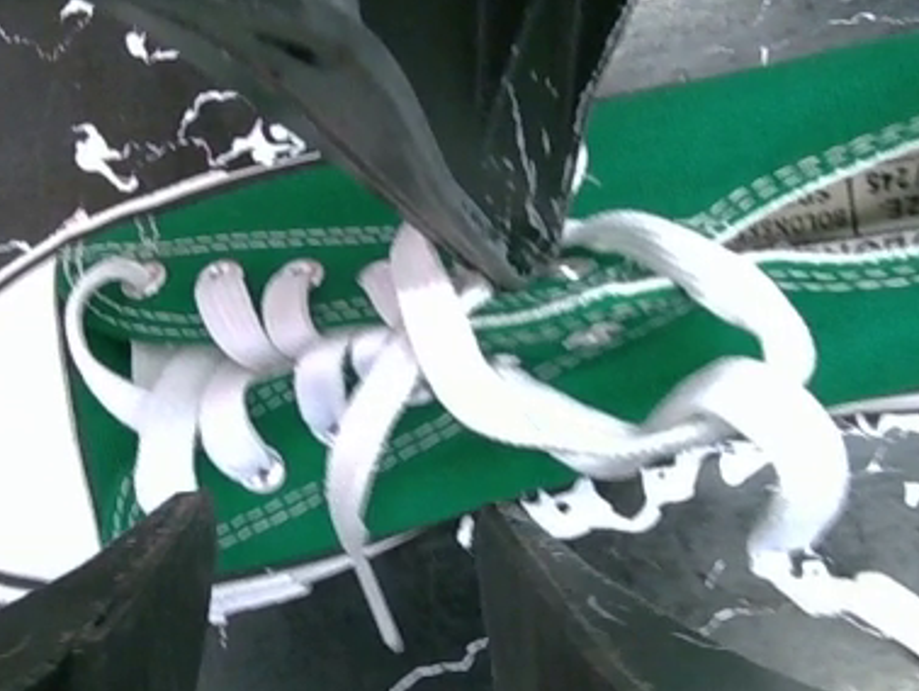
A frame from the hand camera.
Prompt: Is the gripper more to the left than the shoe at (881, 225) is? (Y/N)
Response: Y

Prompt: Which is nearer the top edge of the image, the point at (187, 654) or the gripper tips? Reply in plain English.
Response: The gripper tips are closer to the top edge than the point at (187, 654).

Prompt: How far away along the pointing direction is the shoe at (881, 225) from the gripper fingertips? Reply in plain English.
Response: For the fingertips to be even with the shoe at (881, 225), the arm must advance 0.059 m.

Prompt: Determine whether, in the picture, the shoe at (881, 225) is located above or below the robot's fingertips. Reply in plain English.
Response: The shoe at (881, 225) appears above the robot's fingertips in the picture.

